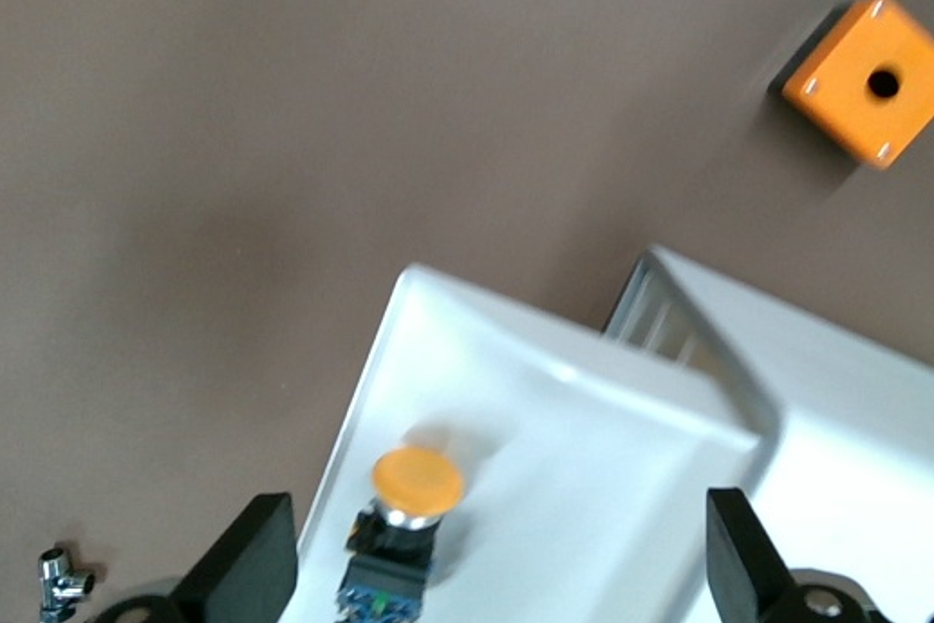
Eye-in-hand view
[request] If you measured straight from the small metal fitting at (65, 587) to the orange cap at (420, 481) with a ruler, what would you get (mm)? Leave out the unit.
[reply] 484
